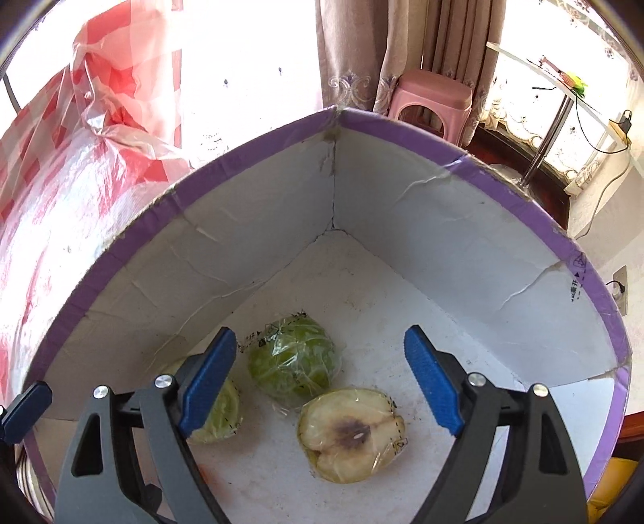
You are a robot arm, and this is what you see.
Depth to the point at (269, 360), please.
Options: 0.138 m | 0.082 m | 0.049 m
0.138 m
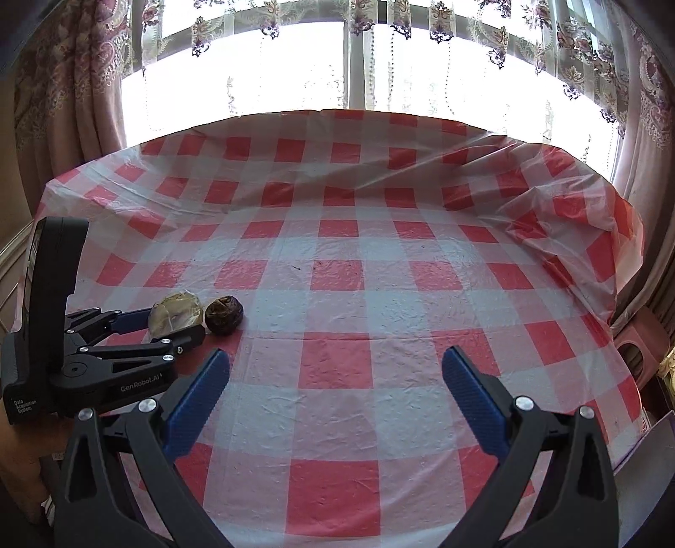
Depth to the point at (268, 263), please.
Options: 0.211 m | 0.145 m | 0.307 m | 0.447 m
0.307 m
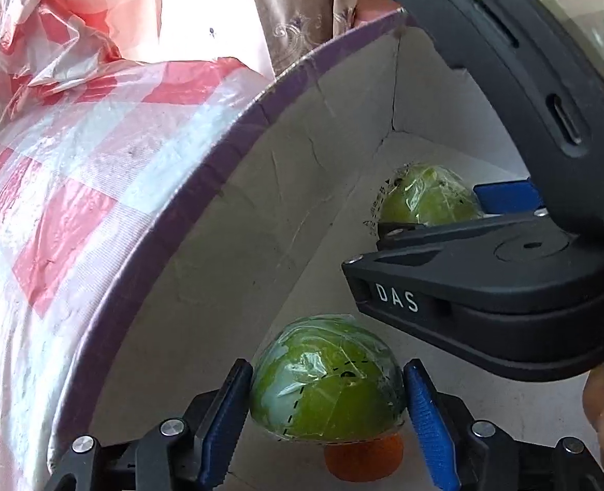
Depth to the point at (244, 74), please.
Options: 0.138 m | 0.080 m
0.138 m
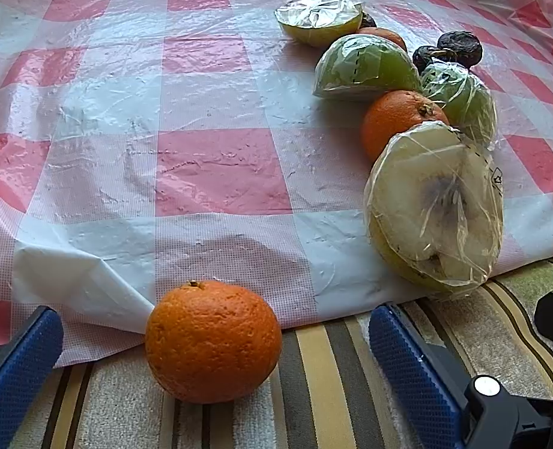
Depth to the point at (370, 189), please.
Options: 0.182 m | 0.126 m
0.126 m
